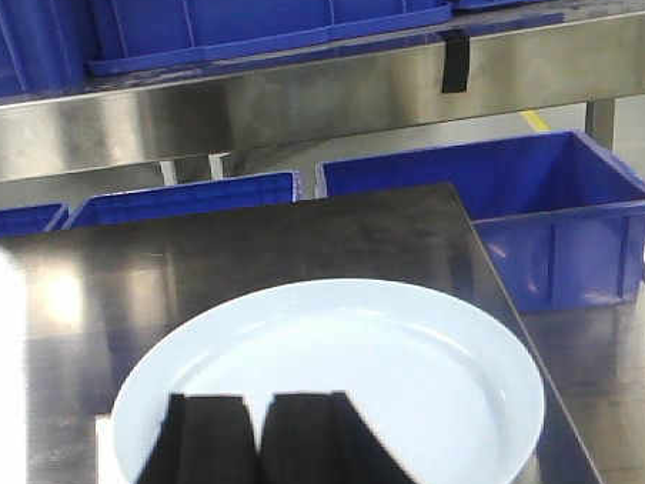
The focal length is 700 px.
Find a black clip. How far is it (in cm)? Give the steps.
Location: (453, 62)
Edge pixels: (455, 29), (455, 92)
Size in the image = 92 - 29 = 63 px
True size ≈ 4.5 cm
Distance = focal length * true size / size in the image = 700 * 4.5 / 63 = 50.0 cm
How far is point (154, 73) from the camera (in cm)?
61.4
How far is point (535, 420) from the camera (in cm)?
27.7
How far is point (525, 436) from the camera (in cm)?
27.6
